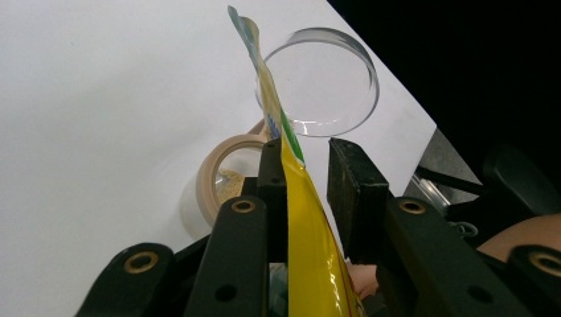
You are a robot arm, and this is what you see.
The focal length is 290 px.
depth of the spot at (429, 167):
1.49 metres.
front-most of the spot at (252, 82), the spot at (289, 198):
The spot at (289, 198).
the spot at (125, 53) to the spot at (441, 238) dist:
0.32 metres.
lens-to-spot at (269, 178) distance:
0.09 metres.
